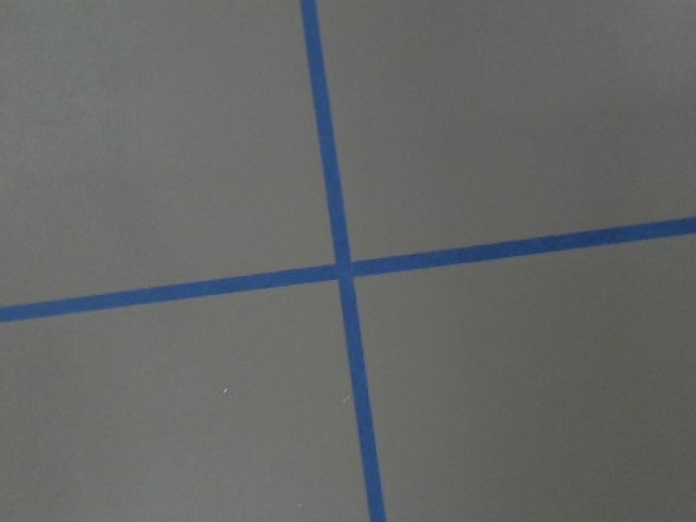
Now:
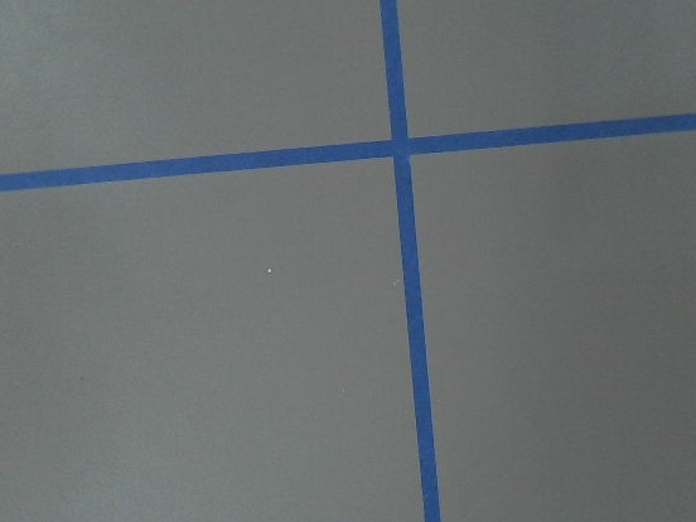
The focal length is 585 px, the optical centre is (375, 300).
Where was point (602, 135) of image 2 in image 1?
[545, 243]
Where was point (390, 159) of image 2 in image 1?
[335, 281]
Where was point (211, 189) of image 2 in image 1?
[173, 313]
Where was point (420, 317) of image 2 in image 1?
[375, 427]
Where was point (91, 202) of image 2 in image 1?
[67, 329]
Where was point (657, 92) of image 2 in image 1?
[599, 198]
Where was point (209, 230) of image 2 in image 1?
[173, 350]
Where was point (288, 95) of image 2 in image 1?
[240, 222]
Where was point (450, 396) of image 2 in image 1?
[409, 505]
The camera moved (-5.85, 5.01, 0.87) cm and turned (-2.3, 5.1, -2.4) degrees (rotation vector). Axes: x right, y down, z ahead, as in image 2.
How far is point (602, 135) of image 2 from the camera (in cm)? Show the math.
In image 1: (545, 243)
Lens distortion: small
Corrected for the turn = (545, 243) rotated by (2.3, -5.1, 2.4) degrees = (493, 227)
Parallax in x = 493 - 602 = -109 px
Pixels from centre = 493 - 375 = 118 px
Depth = (focal length · move right - pixels from centre · move ahead) / parallax = (585 · (-5.85) - 118 · 0.87) / (-109) = (-3422.25 - 102.66) / (-109) = -3524.91 / (-109) = 32.3 cm
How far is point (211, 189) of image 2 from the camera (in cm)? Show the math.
In image 1: (173, 313)
Lens distortion: small
Corrected for the turn = (173, 313) rotated by (2.3, -5.1, 2.4) degrees = (113, 280)
Parallax in x = 113 - 211 = -98 px
Pixels from centre = 113 - 375 = -262 px
Depth = (focal length · move right - pixels from centre · move ahead) / parallax = (585 · (-5.85) - (-262) · 0.87) / (-98) = (-3422.25 - (-227.94)) / (-98) = -3194.31 / (-98) = 32.6 cm
